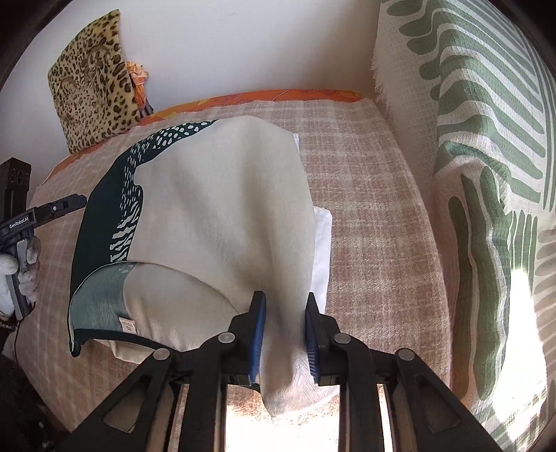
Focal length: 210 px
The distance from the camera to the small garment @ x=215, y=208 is 14.0 centimeters.
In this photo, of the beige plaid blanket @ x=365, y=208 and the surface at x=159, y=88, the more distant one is the surface at x=159, y=88.
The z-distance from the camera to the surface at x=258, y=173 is 14.6 centimeters.
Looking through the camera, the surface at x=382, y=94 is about 27.7 centimeters away.
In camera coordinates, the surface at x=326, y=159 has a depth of 22.9 centimeters.
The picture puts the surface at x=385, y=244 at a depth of 17.4 centimeters.
